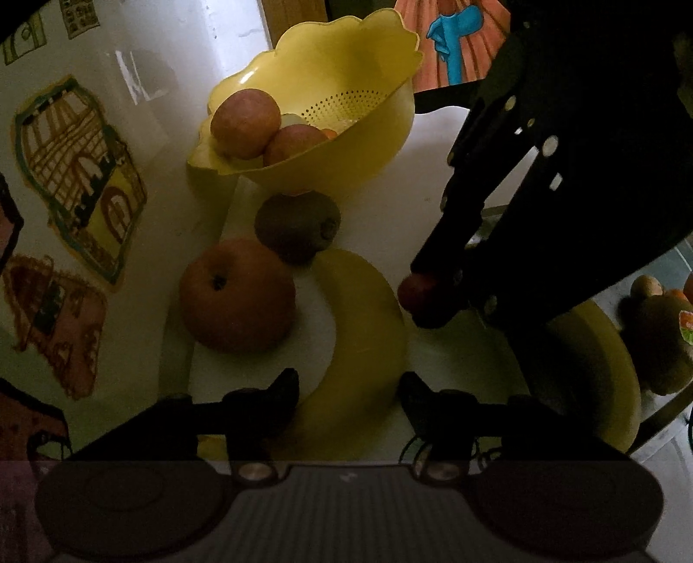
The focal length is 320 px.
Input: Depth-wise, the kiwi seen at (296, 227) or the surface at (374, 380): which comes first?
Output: The surface at (374, 380)
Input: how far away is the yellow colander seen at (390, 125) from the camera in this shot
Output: 20.6 cm
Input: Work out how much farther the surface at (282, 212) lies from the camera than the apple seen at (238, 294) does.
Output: 5.0 cm
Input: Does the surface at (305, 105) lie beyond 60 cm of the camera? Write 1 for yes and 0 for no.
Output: 0
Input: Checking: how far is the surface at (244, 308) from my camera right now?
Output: 16.1 cm
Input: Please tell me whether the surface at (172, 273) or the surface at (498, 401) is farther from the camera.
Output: The surface at (172, 273)
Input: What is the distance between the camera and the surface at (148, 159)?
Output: 16.6 cm
